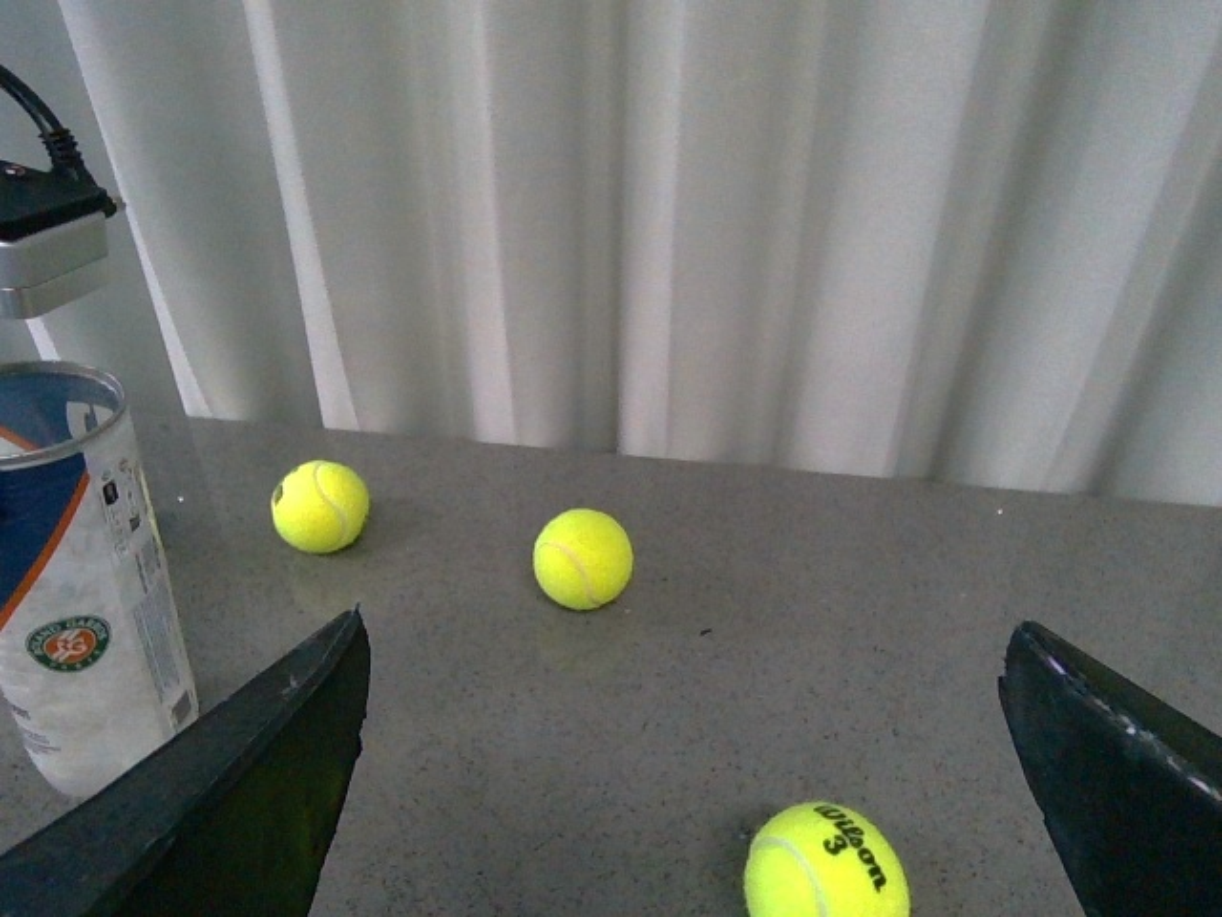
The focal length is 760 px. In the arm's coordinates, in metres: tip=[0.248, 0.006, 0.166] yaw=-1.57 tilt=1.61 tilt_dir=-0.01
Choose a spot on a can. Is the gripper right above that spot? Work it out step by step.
Can: at (77, 593)
Going straight down, the gripper lands: below the image
Offset right in the image ≈ -0.229 m
Offset up in the image ≈ 0.171 m
Image right, in the arm's axes = (cos(yaw), sin(yaw)) = (cos(-1.57), sin(-1.57)) = (0.001, -1.000)
Image up, in the arm's axes = (-sin(yaw), cos(yaw)) = (1.000, 0.001)
Move = offset right × image right + offset up × image up = -0.229 × (0.001, -1.000) + 0.171 × (1.000, 0.001) = (0.171, 0.229) m
Goal = tip + move = (0.248, 0.006) + (0.171, 0.229) = (0.419, 0.235) m
Length of the move = √(0.171² + 0.229²) = 0.286 m
Lined up (within 0.02 m)? 0.286 ≥ 0.02, so no
